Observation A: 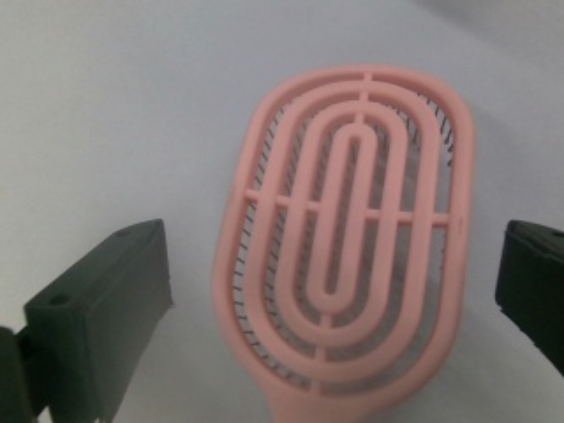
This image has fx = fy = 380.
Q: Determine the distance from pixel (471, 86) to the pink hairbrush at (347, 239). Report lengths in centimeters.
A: 9.4 centimeters
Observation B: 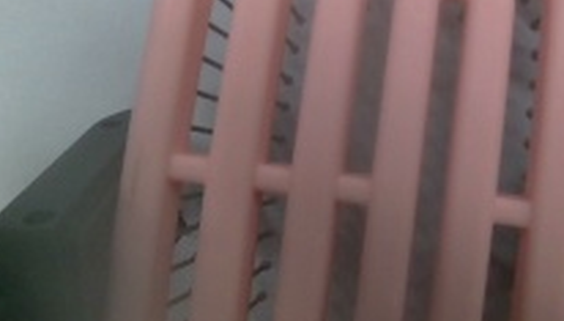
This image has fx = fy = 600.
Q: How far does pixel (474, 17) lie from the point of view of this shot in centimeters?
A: 6.5 centimeters
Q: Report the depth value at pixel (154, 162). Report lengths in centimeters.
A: 6.5 centimeters
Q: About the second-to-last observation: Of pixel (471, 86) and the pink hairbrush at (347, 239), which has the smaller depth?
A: the pink hairbrush at (347, 239)
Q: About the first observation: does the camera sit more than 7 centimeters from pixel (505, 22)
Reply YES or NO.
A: YES
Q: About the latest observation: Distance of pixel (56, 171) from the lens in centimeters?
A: 7.5 centimeters
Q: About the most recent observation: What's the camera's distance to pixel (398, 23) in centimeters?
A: 6.3 centimeters
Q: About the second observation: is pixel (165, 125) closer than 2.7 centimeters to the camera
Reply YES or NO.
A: NO
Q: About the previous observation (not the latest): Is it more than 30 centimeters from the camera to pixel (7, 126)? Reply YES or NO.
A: NO
